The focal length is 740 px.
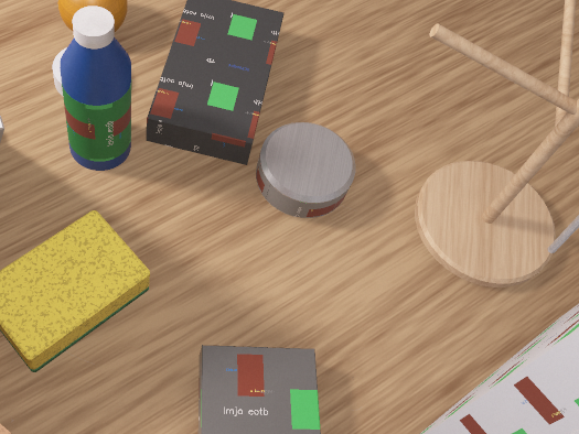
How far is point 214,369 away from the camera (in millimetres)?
551

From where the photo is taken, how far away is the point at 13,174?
62.9cm

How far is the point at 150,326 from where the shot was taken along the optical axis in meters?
0.586

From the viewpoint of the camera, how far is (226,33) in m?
0.706

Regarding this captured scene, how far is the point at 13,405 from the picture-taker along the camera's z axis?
1.755ft

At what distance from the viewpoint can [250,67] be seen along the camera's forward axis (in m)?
0.691

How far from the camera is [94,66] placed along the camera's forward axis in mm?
542
